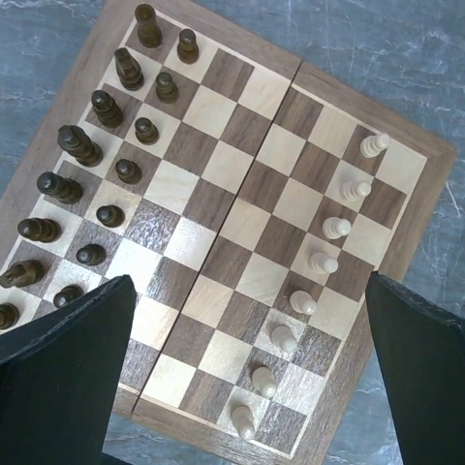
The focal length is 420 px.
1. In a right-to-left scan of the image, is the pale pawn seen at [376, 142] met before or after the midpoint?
Before.
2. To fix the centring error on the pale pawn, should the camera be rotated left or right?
Right.
